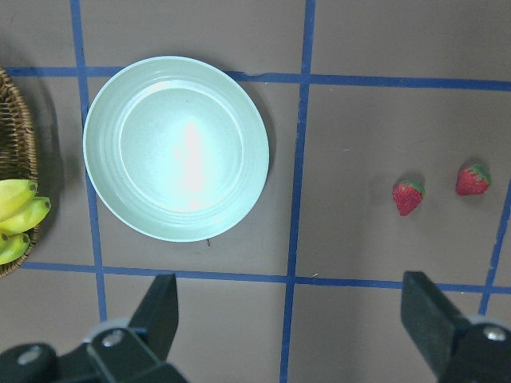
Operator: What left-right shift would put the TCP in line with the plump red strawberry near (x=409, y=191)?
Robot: Right: 0.139 m.
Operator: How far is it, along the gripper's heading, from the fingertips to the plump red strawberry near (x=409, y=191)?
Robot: 0.241 m.
